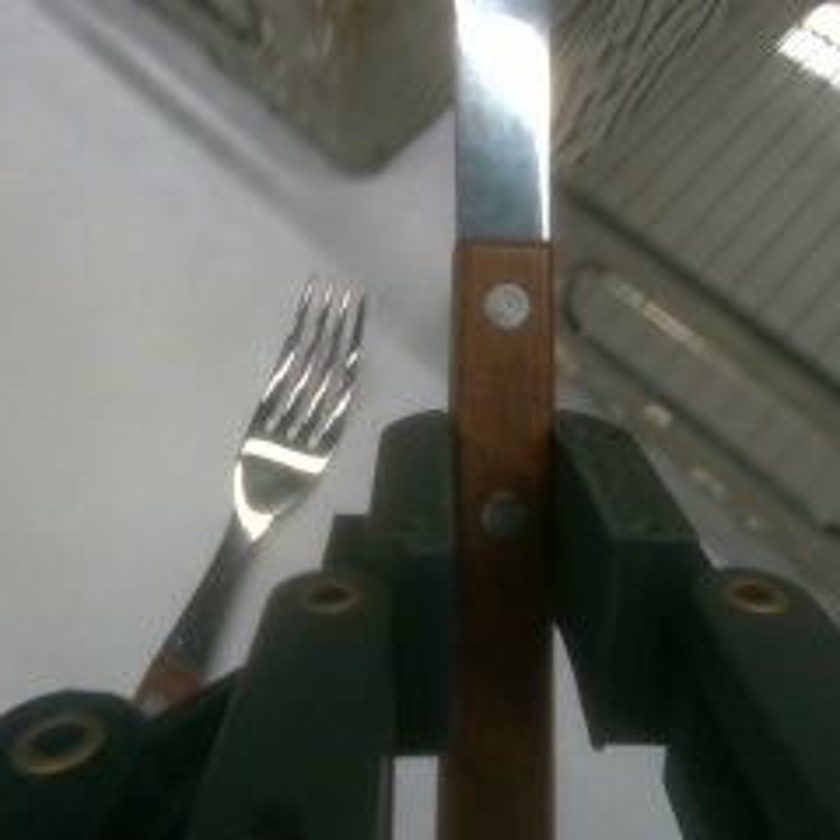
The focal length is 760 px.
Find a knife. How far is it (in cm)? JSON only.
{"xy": [502, 369], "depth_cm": 8.4}
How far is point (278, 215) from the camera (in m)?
0.232
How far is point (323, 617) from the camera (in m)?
0.064
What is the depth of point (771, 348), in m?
0.219
